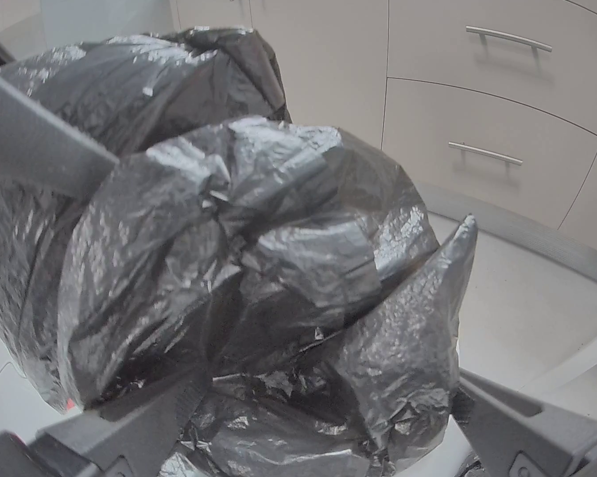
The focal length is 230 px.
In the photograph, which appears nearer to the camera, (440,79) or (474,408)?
(474,408)

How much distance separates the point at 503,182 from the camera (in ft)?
1.21

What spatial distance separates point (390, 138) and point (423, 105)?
107 mm

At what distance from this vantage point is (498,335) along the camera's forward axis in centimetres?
30.3

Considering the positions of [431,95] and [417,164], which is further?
[417,164]

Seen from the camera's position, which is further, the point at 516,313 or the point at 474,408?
the point at 516,313

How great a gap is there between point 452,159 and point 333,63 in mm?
345

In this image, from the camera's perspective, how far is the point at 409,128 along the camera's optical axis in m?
0.45

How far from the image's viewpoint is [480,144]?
0.37m

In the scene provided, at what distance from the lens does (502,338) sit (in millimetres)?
295

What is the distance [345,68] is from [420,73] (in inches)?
6.66

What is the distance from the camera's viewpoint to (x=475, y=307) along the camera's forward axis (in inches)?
13.95

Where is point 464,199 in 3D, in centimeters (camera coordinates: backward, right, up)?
(-46.6, 39.5, 9.8)

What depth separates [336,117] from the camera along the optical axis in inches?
21.08

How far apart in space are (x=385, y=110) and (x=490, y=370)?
54.8 cm

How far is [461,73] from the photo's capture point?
0.31 meters

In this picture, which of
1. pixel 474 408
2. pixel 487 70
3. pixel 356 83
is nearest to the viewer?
pixel 474 408

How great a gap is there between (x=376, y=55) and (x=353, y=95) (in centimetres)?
10.6

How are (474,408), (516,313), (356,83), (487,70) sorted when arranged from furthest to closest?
(356,83) > (516,313) > (487,70) > (474,408)

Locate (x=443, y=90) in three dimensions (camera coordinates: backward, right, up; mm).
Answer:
(-353, 278, 294)

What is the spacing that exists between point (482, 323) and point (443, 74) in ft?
1.57

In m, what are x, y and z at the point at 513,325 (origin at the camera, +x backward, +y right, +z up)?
(-0.307, 0.405, -0.161)

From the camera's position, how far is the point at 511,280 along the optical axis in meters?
0.38
